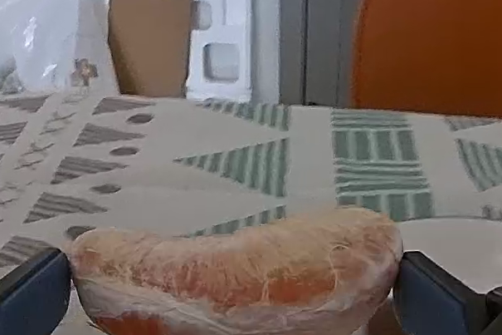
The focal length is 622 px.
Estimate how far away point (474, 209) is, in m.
0.34
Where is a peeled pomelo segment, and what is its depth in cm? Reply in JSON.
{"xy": [236, 284], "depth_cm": 11.2}
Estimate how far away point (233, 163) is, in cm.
39.4
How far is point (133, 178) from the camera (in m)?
0.38
